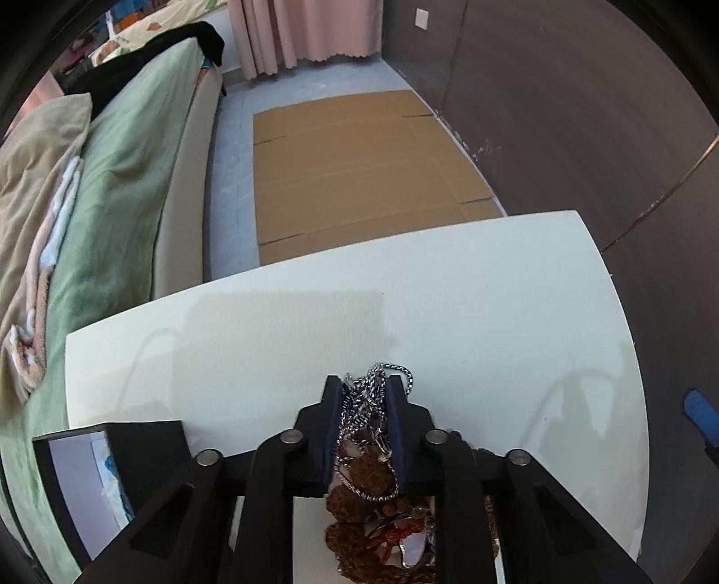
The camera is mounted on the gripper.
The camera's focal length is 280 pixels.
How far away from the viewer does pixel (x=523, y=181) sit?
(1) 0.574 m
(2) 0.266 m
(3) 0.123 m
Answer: (1) 0.574 m
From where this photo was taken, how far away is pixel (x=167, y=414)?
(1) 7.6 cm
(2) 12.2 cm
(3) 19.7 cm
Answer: (2) 12.2 cm
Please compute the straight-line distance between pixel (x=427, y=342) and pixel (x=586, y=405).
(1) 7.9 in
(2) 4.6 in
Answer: (2) 4.6 in
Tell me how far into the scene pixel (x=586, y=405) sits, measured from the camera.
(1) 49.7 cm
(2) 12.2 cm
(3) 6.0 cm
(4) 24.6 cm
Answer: (2) 12.2 cm
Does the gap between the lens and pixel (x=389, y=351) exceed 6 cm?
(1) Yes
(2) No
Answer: (1) Yes
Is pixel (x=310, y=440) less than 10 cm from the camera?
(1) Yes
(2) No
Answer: (1) Yes
